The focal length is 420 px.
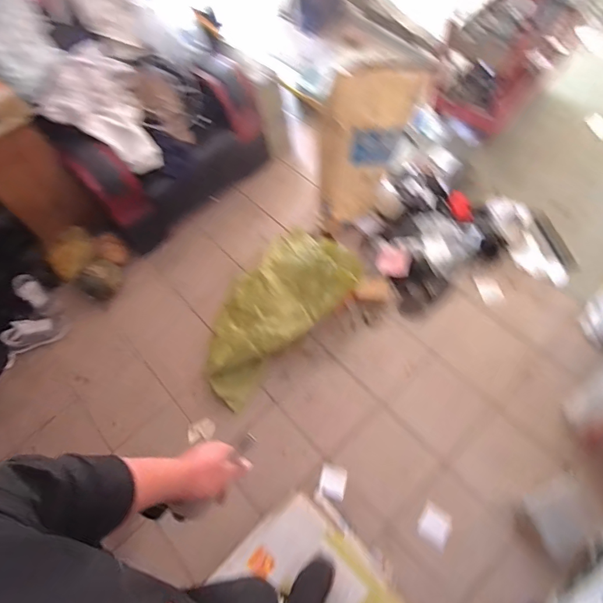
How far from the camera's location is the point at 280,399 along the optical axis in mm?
1716

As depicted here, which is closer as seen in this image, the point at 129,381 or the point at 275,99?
the point at 129,381

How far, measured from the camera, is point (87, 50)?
5.835 ft

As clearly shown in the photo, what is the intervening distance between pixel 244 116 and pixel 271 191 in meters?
0.38

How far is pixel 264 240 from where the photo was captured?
2.02m

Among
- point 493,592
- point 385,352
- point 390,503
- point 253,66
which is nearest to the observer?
point 493,592

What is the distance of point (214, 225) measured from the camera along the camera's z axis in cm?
206.1

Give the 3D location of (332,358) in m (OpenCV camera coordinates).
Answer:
(0.129, 0.234, 1.733)

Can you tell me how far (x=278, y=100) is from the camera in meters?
2.10

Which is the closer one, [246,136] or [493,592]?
[493,592]

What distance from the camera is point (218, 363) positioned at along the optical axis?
1.68m

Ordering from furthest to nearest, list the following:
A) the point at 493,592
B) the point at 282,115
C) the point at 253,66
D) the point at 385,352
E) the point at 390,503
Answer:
1. the point at 282,115
2. the point at 253,66
3. the point at 385,352
4. the point at 390,503
5. the point at 493,592

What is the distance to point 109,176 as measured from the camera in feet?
6.03

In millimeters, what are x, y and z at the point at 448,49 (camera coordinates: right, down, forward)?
(709, -1215, 2036)

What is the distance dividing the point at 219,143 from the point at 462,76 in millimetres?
1241

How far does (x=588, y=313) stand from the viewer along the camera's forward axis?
5.766ft

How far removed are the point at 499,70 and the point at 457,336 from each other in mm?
1368

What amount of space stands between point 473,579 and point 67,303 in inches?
75.79

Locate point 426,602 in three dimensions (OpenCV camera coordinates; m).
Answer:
(0.400, 0.960, 1.349)

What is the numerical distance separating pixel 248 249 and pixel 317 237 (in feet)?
1.33

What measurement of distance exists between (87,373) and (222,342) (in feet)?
2.08

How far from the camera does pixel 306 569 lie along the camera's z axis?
1.32 m

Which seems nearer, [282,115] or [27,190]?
[27,190]
